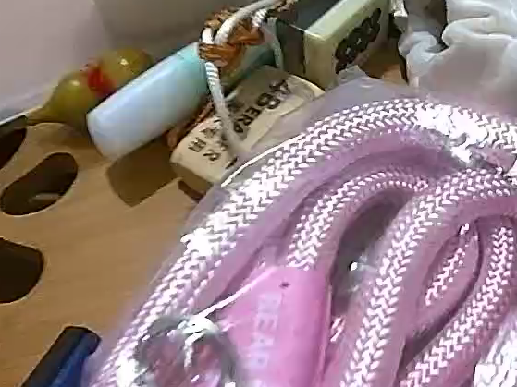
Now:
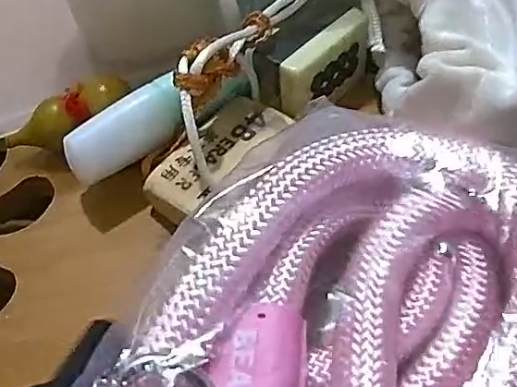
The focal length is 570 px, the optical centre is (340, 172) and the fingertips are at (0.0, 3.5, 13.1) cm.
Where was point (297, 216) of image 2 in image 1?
[320, 184]
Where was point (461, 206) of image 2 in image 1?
[488, 183]
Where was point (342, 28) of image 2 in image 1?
out of view
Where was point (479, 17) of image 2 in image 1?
out of view
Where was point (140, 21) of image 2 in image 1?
out of view
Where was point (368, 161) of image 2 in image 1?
[395, 131]
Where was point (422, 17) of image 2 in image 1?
out of view
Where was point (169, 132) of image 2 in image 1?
[194, 104]
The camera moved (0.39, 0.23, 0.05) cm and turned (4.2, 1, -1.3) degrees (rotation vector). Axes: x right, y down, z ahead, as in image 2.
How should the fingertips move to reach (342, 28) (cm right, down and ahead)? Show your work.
In image 1: out of view, so can't triangulate
Depth by eye ≈ 15.6 cm
Right of the camera ≈ 0.1 cm
Down from the camera ≈ -4.1 cm
From the fingertips = (right, down, depth) − fingertips = (0.1, -4.1, 15.6) − (0.0, 3.5, 13.1) = (0.1, -7.6, 2.5) cm
Between the fingers? no
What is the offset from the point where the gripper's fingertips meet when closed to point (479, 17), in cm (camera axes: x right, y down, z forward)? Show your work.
In image 1: out of view, so can't triangulate
Depth by eye ≈ 13.1 cm
Right of the camera ≈ 3.4 cm
Down from the camera ≈ -3.8 cm
From the fingertips = (right, down, depth) − fingertips = (3.4, -3.8, 13.1) − (0.0, 3.5, 13.1) = (3.4, -7.3, 0.0) cm
Between the fingers? no
